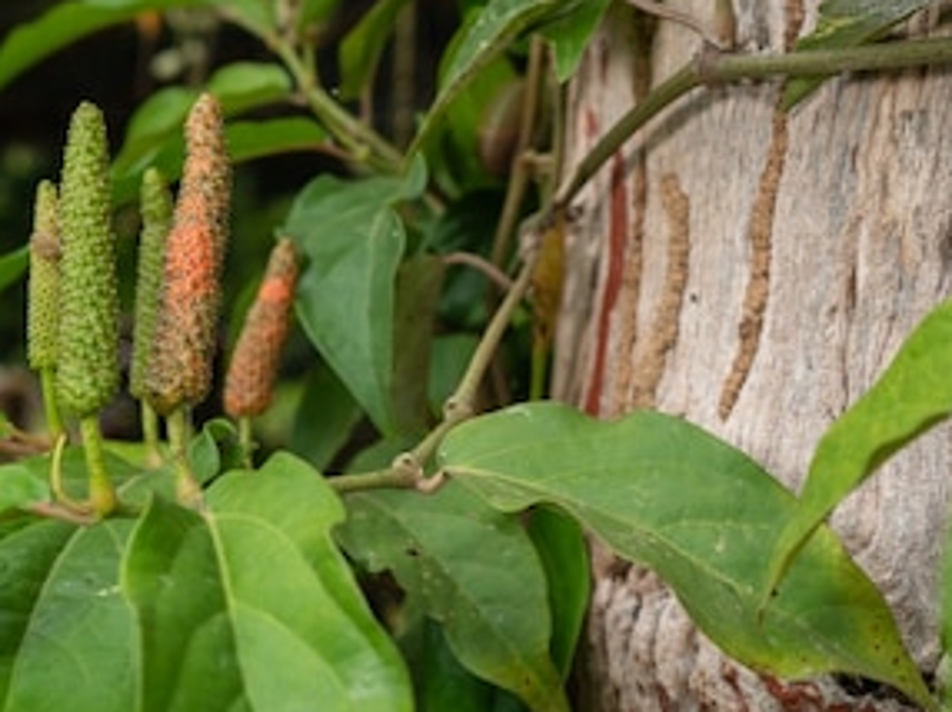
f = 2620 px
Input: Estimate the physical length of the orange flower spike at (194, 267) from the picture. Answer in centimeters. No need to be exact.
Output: 5 cm
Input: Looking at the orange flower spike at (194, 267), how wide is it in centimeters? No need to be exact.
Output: 1 cm
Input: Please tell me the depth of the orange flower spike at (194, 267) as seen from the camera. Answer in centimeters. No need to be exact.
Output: 41 cm
